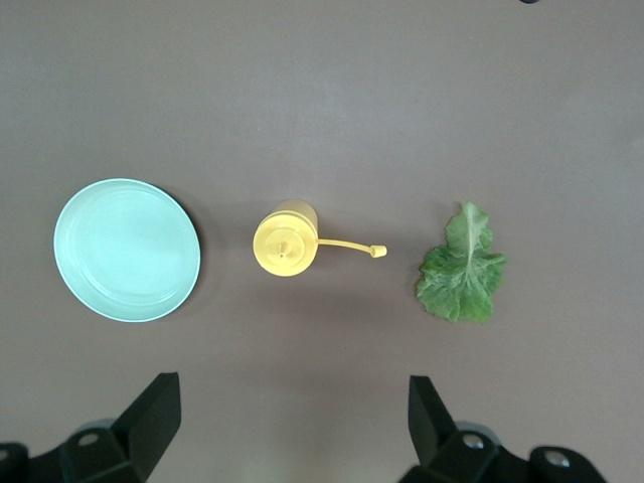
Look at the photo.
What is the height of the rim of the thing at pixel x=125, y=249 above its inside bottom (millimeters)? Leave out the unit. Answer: 19
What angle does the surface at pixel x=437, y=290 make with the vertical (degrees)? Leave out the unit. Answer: 75
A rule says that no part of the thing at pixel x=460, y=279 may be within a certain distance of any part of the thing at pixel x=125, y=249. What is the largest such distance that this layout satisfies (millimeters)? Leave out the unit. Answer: 300
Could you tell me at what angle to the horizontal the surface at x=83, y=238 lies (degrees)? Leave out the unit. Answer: 17
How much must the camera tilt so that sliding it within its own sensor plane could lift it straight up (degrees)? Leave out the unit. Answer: 79
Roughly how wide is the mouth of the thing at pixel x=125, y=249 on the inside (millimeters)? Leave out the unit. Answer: 184
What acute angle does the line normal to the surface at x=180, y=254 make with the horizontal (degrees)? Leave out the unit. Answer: 77
